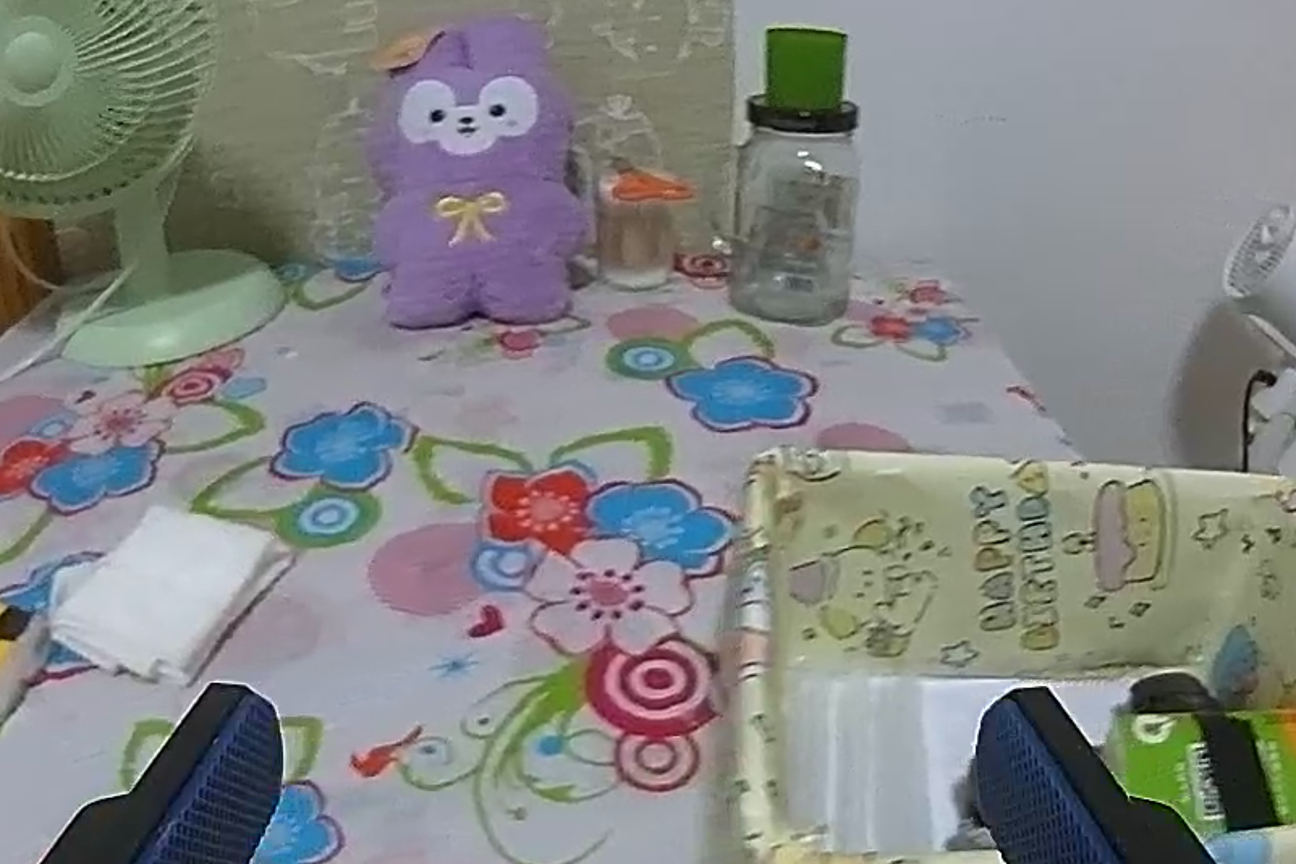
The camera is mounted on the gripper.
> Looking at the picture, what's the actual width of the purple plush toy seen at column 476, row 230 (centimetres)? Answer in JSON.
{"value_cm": 12.5}
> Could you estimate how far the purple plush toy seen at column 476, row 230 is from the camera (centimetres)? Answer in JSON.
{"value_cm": 61.9}
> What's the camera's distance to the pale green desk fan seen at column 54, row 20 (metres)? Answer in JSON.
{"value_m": 0.454}
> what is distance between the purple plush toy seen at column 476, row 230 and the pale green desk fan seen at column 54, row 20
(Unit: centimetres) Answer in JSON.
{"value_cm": 29.5}
